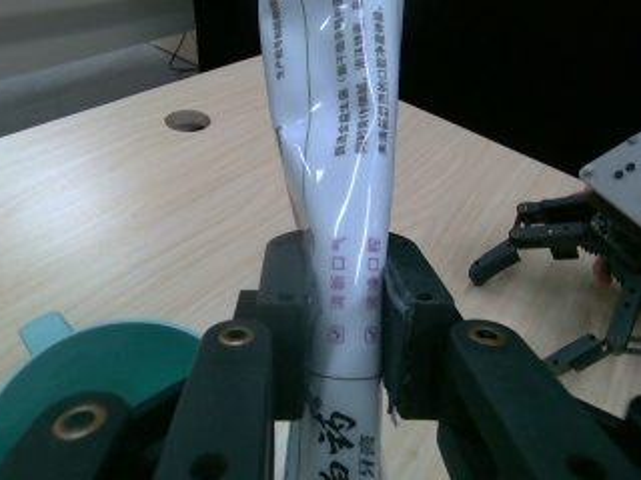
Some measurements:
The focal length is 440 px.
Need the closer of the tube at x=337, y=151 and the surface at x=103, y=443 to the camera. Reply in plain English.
Of the two, the tube at x=337, y=151 and the surface at x=103, y=443, the one nearest the camera is the surface at x=103, y=443.

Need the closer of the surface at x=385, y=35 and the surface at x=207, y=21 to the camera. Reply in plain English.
Of the two, the surface at x=385, y=35 and the surface at x=207, y=21, the one nearest the camera is the surface at x=385, y=35.

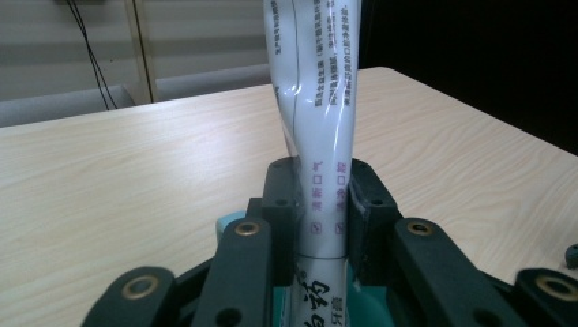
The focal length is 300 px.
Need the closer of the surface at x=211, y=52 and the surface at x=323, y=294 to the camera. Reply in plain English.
Of the two, the surface at x=211, y=52 and the surface at x=323, y=294, the one nearest the camera is the surface at x=323, y=294.

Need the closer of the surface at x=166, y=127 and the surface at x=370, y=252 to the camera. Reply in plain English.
Of the two, the surface at x=166, y=127 and the surface at x=370, y=252, the one nearest the camera is the surface at x=370, y=252.

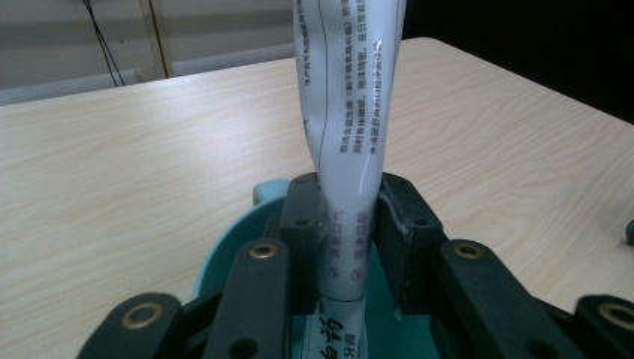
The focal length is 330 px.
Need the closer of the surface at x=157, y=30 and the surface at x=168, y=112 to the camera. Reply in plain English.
Of the two, the surface at x=157, y=30 and the surface at x=168, y=112, the one nearest the camera is the surface at x=168, y=112.

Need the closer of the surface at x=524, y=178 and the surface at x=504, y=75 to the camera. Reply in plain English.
Of the two, the surface at x=524, y=178 and the surface at x=504, y=75, the one nearest the camera is the surface at x=524, y=178.

